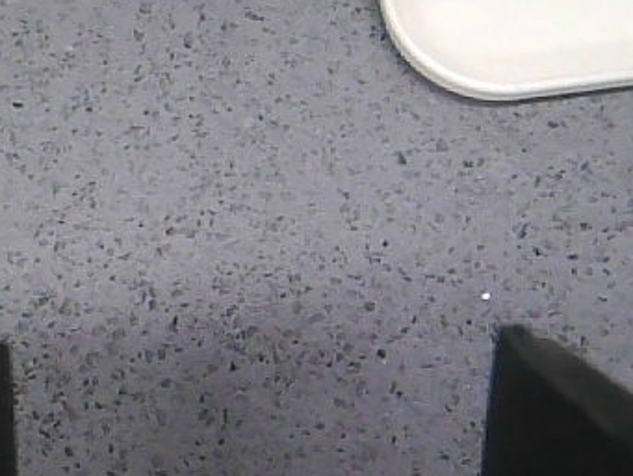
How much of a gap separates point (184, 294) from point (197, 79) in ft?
0.225

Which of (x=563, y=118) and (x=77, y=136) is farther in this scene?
(x=563, y=118)

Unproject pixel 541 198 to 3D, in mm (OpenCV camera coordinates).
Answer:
(66, -12, 275)

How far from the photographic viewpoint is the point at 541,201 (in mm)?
275

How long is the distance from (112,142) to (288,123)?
0.053 metres

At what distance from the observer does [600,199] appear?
10.91 inches

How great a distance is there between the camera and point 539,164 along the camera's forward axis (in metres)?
0.279

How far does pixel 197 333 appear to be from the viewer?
0.805 feet

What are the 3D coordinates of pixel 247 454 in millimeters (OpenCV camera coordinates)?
(-18, 55, 236)

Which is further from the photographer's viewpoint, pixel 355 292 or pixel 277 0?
pixel 277 0

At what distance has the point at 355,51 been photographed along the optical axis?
28.4cm

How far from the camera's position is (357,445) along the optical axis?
241mm

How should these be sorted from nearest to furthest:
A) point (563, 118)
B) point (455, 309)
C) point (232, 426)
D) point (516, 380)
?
point (516, 380)
point (232, 426)
point (455, 309)
point (563, 118)

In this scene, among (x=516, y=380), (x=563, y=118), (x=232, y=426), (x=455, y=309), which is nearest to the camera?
(x=516, y=380)

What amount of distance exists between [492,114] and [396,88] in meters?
0.031

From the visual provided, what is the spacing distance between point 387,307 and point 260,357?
38mm

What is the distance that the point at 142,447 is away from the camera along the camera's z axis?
233 mm

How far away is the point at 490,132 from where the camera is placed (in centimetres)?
28.1

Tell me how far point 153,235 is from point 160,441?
56 mm

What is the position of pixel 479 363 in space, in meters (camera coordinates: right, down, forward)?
(0.044, 0.034, 0.254)

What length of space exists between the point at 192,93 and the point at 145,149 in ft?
0.077

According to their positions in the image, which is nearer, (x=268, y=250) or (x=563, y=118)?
(x=268, y=250)

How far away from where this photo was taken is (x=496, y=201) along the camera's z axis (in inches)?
10.74
